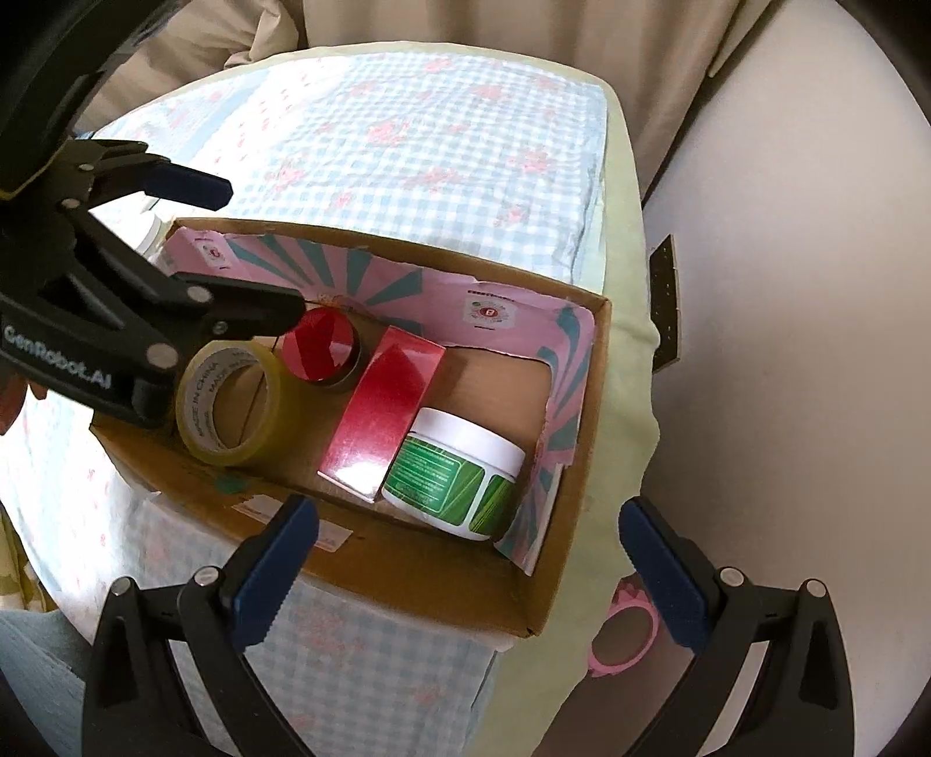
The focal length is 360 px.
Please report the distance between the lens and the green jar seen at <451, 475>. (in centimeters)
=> 18.1 centimeters.
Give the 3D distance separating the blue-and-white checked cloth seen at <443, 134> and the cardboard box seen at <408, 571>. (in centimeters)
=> 39.9 centimeters.
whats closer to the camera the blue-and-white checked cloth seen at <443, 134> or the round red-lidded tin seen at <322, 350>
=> The round red-lidded tin.
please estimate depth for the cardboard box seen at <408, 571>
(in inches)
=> 6.3 inches.
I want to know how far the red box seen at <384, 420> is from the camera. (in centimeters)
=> 20.7 centimeters.
